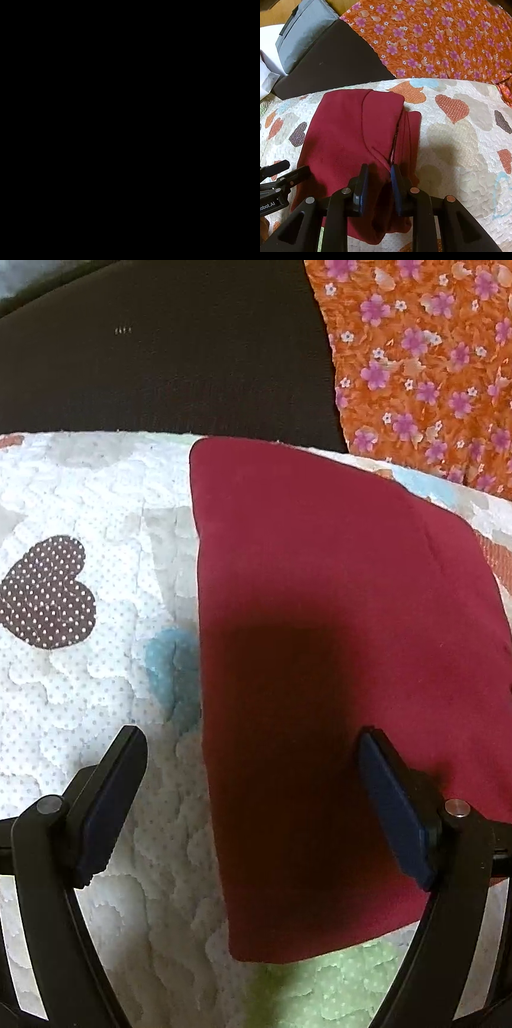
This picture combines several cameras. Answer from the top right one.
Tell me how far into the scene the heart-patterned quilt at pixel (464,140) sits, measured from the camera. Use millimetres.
Roughly 199 millimeters.
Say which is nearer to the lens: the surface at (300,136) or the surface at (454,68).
The surface at (300,136).
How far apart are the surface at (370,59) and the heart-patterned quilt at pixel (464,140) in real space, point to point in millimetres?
Roughly 337 millimeters.
